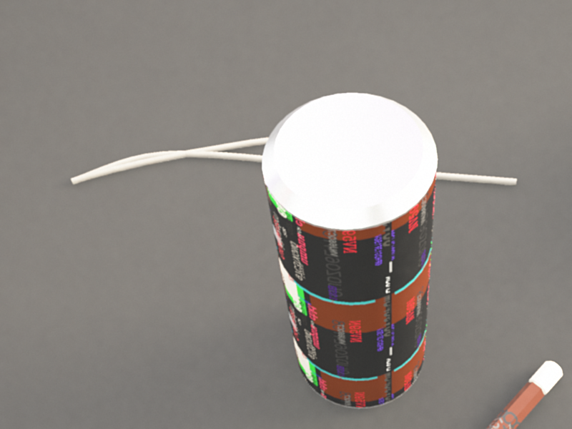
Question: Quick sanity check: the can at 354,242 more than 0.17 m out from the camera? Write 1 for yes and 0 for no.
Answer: 1

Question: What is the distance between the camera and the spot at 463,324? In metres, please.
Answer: 0.384 m

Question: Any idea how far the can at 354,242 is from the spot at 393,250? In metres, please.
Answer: 0.016 m

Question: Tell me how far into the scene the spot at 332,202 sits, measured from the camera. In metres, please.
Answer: 0.261 m

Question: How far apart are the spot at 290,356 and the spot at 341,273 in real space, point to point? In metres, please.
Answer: 0.112 m

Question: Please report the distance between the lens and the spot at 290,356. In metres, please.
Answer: 0.383 m

